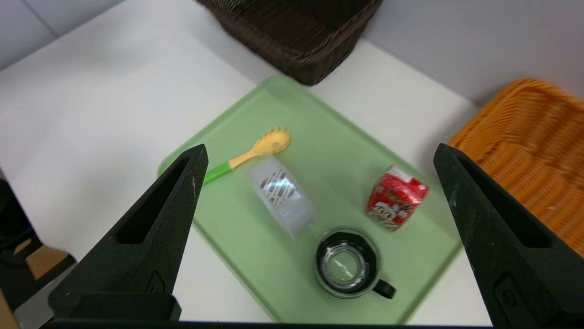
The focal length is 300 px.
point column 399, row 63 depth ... 515 mm.
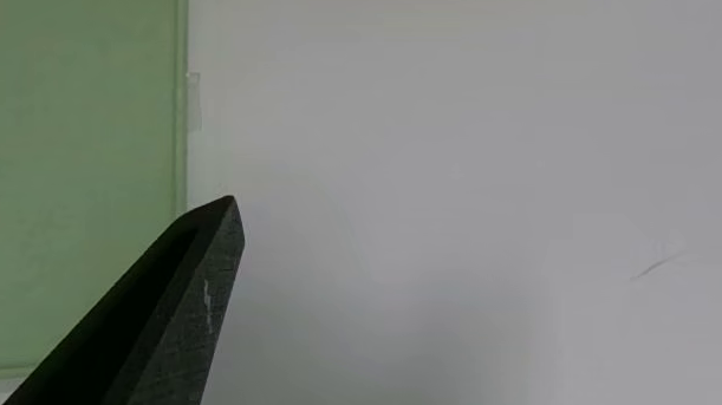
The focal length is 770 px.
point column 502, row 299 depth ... 317 mm.
